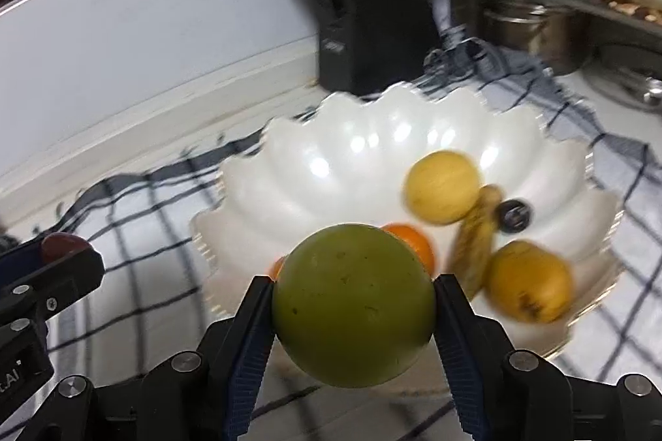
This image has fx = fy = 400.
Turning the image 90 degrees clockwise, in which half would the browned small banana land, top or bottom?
bottom

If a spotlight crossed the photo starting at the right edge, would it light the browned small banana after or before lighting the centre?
before

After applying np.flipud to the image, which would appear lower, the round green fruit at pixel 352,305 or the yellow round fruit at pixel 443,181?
the yellow round fruit

